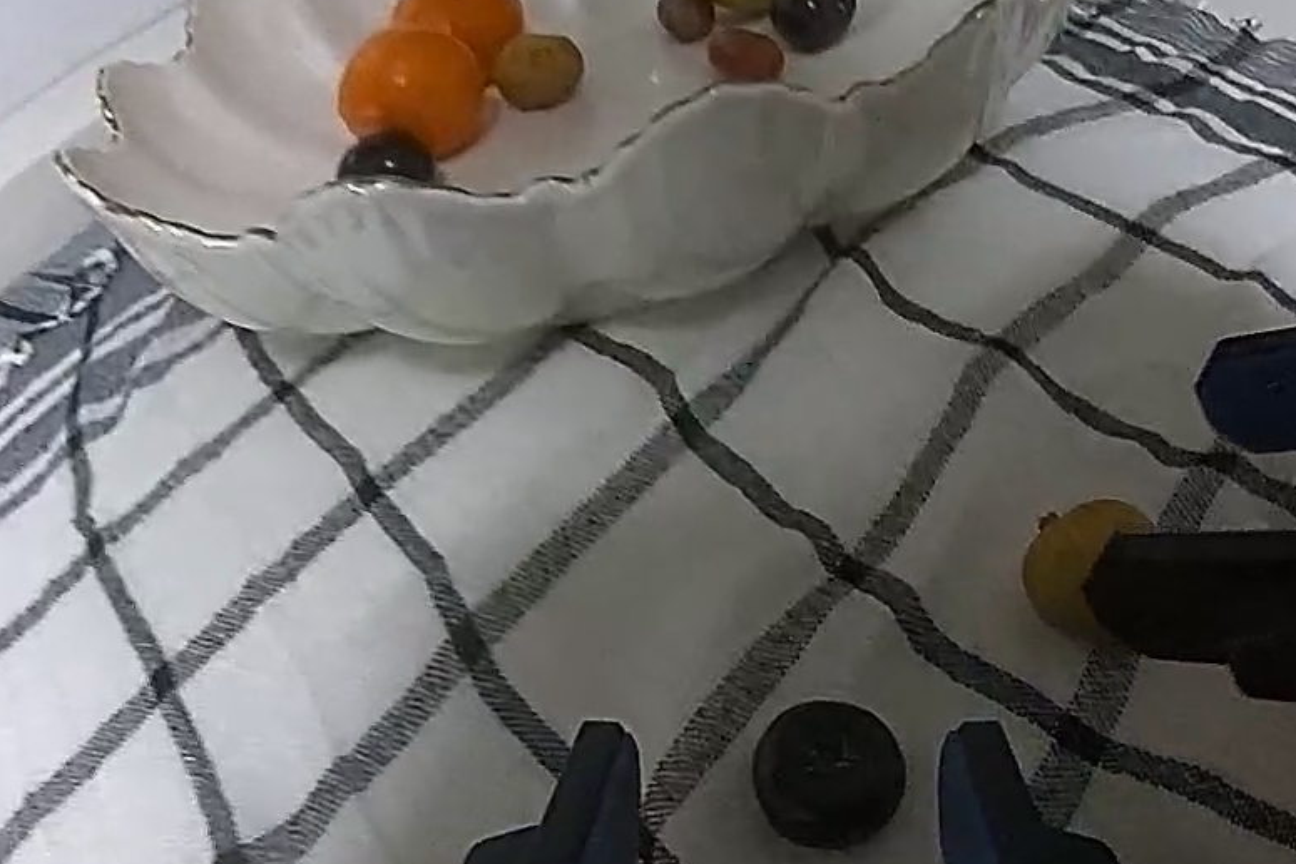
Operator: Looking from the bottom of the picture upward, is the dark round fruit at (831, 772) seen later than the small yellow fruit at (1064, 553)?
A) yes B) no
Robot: B
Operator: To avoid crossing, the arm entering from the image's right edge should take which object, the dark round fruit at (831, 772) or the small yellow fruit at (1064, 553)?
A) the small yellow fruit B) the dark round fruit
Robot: A
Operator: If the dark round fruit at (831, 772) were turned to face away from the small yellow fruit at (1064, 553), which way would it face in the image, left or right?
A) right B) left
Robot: B
